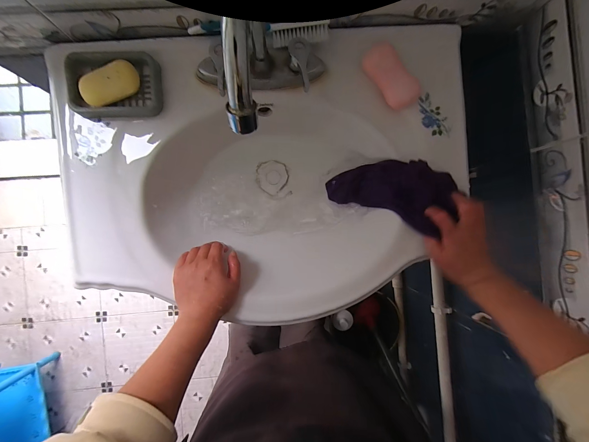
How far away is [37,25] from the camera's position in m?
0.338

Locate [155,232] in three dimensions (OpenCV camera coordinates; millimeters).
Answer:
(-208, 17, 390)

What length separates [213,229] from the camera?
1.481 feet

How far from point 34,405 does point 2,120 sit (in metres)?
1.112

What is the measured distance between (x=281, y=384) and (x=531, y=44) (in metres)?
0.678

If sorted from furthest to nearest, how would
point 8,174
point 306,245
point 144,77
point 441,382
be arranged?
point 8,174
point 441,382
point 306,245
point 144,77

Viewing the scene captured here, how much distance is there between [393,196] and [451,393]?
1.872 ft

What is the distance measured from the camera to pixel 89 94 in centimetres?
35.0

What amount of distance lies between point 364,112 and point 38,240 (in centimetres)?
137.7

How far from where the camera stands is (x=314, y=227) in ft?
1.550

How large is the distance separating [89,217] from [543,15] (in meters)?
0.702

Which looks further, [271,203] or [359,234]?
[271,203]

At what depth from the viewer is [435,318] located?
65.5cm

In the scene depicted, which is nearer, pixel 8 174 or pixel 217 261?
pixel 217 261

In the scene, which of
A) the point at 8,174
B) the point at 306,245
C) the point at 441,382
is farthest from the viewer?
the point at 8,174

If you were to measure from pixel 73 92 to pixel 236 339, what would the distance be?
61.2 centimetres

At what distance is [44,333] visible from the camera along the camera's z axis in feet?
3.500

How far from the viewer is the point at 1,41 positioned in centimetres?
35.5

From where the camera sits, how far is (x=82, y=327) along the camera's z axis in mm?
1068

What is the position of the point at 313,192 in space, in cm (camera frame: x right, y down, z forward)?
(3.5, -5.3, 48.0)

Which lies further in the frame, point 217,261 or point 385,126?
point 385,126

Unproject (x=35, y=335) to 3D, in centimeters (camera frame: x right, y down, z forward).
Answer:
(-105.8, 46.8, 106.5)

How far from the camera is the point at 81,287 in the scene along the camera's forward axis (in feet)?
1.210
